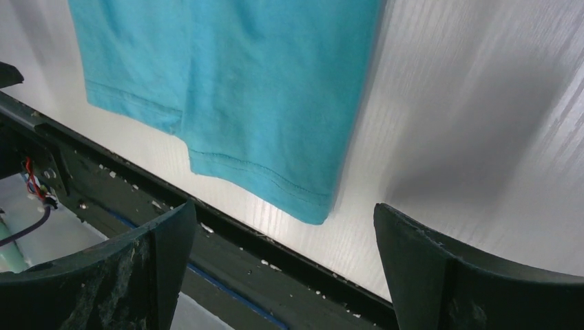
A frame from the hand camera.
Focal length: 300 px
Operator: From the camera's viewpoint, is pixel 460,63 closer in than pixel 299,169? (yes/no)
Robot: Yes.
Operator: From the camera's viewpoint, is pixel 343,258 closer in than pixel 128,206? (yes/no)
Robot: Yes.
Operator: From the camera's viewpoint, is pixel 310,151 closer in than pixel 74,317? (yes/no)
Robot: No.
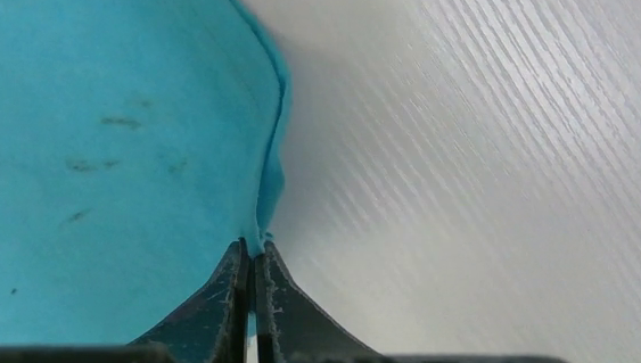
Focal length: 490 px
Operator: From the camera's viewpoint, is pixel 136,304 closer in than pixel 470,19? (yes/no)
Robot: No.
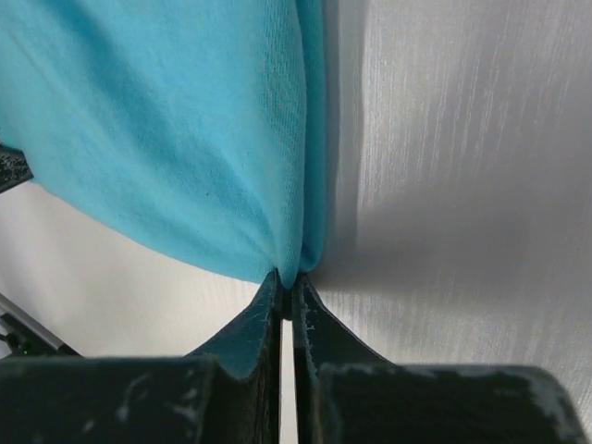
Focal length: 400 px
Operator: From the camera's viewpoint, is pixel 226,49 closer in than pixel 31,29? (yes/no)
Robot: Yes.
